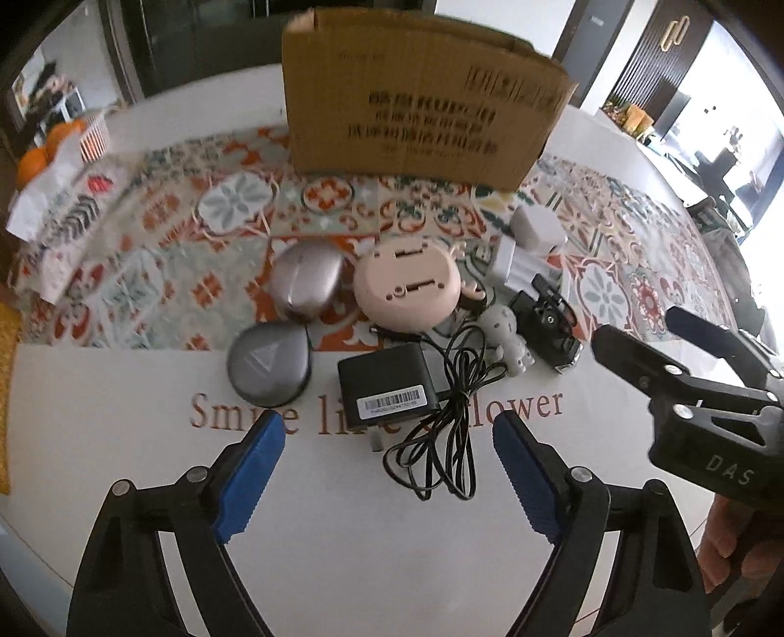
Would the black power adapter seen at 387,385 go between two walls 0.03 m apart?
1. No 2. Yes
1
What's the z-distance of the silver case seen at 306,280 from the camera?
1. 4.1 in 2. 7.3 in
2
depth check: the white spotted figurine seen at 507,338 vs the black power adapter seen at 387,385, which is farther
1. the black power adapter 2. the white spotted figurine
2
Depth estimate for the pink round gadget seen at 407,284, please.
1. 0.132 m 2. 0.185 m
2
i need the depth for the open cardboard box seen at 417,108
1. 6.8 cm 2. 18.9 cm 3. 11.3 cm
2
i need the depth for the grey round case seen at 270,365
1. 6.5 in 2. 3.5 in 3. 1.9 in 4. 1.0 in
1
